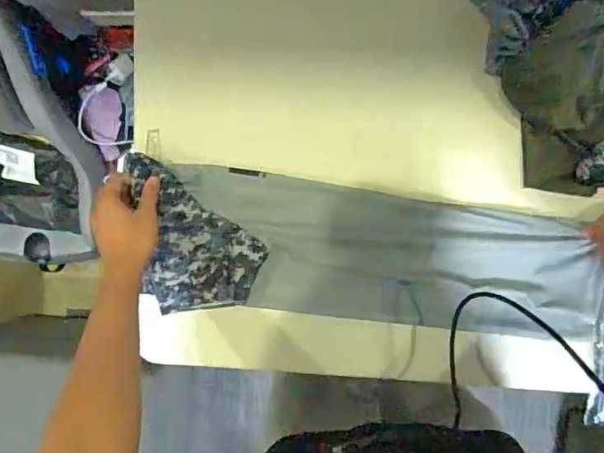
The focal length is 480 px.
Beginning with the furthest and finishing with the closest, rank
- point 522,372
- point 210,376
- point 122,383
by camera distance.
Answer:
point 210,376 > point 522,372 > point 122,383

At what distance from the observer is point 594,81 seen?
1.822ft

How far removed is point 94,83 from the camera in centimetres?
108.8

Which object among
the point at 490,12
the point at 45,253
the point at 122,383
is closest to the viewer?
the point at 122,383

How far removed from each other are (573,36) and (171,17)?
518 mm

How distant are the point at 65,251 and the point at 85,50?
0.521 meters

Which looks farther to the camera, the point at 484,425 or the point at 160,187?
the point at 484,425

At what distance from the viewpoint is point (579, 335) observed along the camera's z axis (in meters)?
0.639

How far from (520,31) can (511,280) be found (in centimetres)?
30.5

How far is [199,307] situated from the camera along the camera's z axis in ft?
2.212

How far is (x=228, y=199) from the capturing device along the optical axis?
65.0cm

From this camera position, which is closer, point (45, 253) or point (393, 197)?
point (393, 197)

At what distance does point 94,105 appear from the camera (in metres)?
1.104

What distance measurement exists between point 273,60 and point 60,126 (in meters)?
0.564

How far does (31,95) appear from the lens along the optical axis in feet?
3.168

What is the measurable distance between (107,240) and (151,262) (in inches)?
3.85

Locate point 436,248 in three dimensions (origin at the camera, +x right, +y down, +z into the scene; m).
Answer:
(0.178, 0.030, 0.649)

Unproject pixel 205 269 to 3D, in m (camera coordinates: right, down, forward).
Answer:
(-0.134, 0.060, 0.660)

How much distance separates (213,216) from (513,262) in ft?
1.309

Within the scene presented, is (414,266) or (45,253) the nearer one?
(414,266)

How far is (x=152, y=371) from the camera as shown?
1.121 metres

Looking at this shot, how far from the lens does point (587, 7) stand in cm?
53.9

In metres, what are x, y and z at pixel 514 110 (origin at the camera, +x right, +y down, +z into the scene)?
(0.274, -0.150, 0.632)
